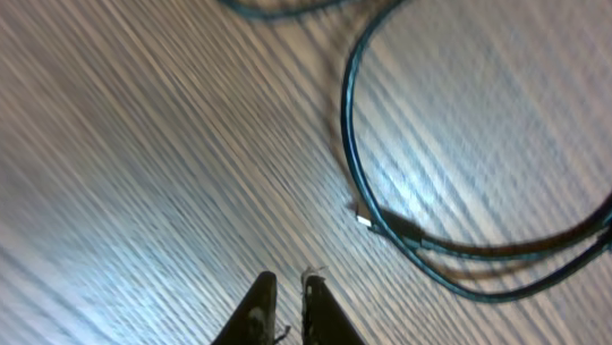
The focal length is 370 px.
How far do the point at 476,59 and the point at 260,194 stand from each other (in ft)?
0.349

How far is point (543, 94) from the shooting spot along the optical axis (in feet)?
0.518

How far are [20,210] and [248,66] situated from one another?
113mm

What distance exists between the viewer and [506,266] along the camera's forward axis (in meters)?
0.171

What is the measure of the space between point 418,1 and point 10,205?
0.188 m

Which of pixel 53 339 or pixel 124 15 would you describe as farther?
pixel 53 339

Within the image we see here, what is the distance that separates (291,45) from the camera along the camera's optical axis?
0.147 m

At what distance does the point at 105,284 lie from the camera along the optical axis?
0.158 m

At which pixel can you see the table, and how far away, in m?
(101, 127), 0.147 m

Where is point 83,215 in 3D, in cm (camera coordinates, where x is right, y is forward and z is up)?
(-9.4, 15.2, -1.8)

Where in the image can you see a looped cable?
[350, 127]

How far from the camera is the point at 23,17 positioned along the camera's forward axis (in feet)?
0.449

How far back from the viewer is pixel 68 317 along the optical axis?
15.9 cm

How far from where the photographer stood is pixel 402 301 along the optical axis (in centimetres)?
17.0

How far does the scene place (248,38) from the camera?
14.5cm

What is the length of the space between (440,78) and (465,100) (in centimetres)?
1.4

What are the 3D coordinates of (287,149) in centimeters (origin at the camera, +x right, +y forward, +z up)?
(-0.8, 15.4, 1.0)

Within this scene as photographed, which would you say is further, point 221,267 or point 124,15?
point 221,267
